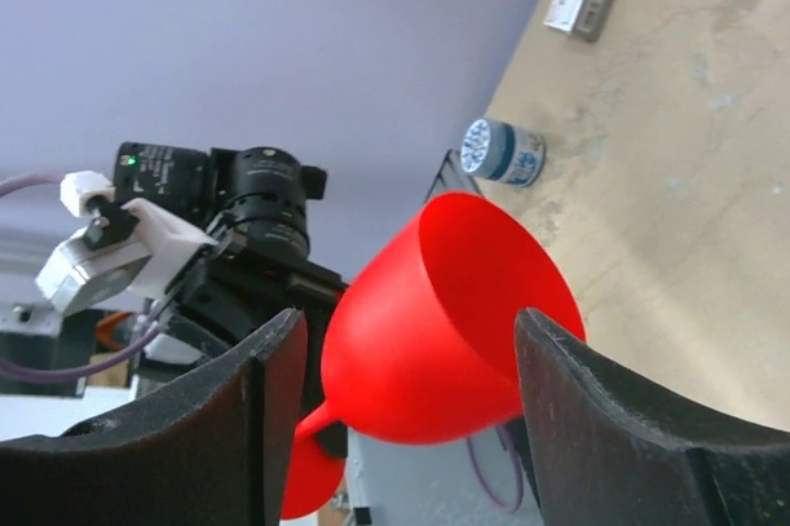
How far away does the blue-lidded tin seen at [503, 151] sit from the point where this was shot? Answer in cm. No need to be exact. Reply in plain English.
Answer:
The distance from the camera to the blue-lidded tin seen at [503, 151] is 59 centimetres.
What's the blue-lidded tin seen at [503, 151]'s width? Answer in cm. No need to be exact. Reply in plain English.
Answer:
The blue-lidded tin seen at [503, 151] is roughly 6 centimetres across.
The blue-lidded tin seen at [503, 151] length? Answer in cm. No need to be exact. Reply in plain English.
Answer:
The physical length of the blue-lidded tin seen at [503, 151] comes to roughly 9 centimetres.
